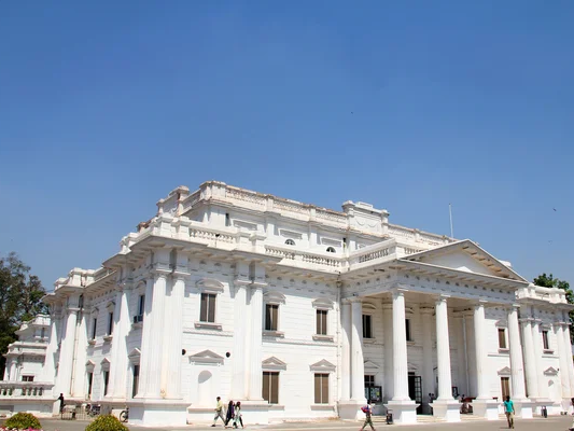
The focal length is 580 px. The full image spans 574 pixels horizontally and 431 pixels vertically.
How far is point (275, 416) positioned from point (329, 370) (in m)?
4.34

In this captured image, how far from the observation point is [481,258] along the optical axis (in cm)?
3431

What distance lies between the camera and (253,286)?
29366mm

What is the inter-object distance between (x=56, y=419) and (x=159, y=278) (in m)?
10.2

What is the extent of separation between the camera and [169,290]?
1059 inches

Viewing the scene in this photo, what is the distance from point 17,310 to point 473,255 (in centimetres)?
4944

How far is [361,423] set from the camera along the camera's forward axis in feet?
93.2

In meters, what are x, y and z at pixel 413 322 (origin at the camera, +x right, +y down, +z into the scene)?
(7.86, 6.69, 36.10)

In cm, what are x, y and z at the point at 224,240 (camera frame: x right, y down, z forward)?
(-316, 129, 2949)

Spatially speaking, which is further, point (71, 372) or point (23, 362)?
point (23, 362)

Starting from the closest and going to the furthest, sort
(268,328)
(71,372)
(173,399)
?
(173,399), (268,328), (71,372)

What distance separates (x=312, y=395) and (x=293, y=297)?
5.29 meters

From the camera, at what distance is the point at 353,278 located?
32.7 metres

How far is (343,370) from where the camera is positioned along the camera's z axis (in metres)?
32.2

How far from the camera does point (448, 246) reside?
106 ft

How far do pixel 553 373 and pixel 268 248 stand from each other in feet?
86.0

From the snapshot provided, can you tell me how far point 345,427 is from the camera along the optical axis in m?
26.2

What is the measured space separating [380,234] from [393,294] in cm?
1206

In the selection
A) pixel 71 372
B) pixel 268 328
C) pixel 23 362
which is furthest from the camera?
pixel 23 362

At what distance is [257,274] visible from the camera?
29.6 meters

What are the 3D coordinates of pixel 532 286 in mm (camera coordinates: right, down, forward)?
(18573, 5343, 43582)

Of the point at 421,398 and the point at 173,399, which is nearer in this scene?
the point at 173,399
